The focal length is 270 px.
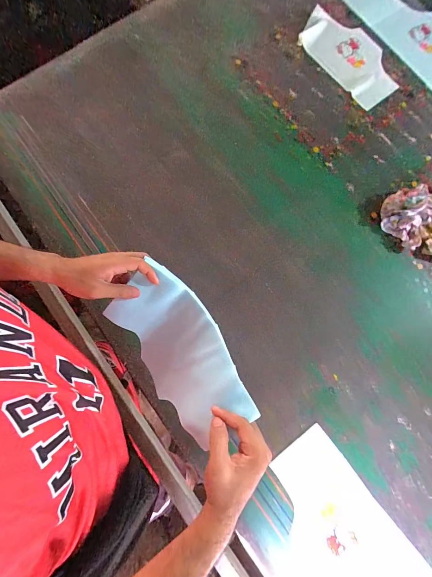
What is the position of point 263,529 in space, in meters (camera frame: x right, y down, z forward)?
(0.090, 0.450, 0.495)

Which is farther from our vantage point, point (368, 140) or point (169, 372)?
point (368, 140)

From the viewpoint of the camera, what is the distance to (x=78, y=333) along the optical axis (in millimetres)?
543

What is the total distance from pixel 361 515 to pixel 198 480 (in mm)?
312

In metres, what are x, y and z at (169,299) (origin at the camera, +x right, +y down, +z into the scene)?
(-0.080, 0.020, 0.466)

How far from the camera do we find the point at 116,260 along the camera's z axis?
0.427 m

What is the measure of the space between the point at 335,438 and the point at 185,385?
1.051 ft

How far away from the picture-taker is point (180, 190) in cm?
76.2

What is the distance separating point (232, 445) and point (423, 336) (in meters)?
0.468

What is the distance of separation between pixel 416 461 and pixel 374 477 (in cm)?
8.6

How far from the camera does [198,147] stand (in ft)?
2.136

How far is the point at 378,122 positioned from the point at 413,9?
265 millimetres

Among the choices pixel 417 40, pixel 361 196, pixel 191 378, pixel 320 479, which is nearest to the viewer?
pixel 191 378

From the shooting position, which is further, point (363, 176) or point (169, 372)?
point (363, 176)

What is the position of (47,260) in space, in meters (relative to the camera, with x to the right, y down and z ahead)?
(-0.256, -0.042, 0.421)

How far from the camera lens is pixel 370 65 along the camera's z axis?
63.4 cm

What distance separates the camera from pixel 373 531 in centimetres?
48.2

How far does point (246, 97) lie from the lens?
642 millimetres

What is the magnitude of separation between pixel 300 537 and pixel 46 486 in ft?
1.648

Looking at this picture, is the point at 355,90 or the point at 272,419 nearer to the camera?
the point at 272,419

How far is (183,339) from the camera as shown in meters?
0.468

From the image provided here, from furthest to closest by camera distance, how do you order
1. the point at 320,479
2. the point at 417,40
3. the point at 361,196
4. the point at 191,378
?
the point at 417,40 > the point at 361,196 > the point at 320,479 > the point at 191,378

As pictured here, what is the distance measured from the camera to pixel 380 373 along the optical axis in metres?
0.540
